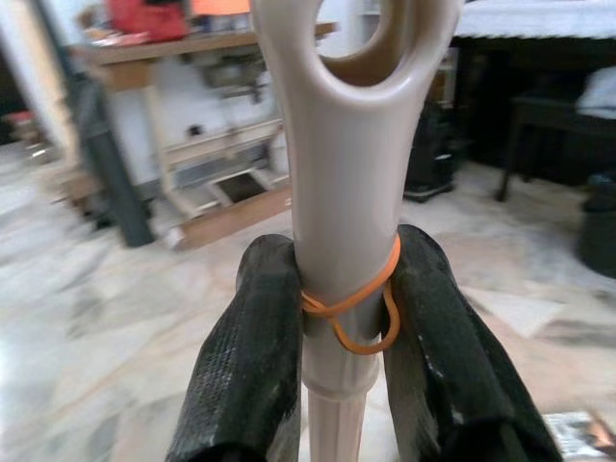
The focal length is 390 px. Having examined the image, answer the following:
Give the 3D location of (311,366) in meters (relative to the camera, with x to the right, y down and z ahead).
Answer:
(0.000, 0.032, 0.091)

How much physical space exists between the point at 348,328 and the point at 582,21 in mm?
1680

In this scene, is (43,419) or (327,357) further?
(43,419)

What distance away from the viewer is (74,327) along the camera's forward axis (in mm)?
1188

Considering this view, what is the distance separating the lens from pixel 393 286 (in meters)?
0.08

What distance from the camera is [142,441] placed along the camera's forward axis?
887 millimetres

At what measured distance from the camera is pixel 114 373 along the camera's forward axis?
1.03 metres

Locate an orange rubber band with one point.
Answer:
[352, 307]

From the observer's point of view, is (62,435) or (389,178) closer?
(389,178)

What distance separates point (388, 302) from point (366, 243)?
0.52 inches

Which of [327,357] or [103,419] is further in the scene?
[103,419]

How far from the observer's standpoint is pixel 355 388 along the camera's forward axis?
4.30 inches

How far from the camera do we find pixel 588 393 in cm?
91.4

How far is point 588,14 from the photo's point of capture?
51.08 inches

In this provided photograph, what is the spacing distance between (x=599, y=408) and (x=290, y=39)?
3.695ft

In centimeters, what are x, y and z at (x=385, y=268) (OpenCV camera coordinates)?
(1.4, 0.8, 7.7)

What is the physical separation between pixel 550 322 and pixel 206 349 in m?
1.25

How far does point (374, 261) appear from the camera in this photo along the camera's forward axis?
75 mm
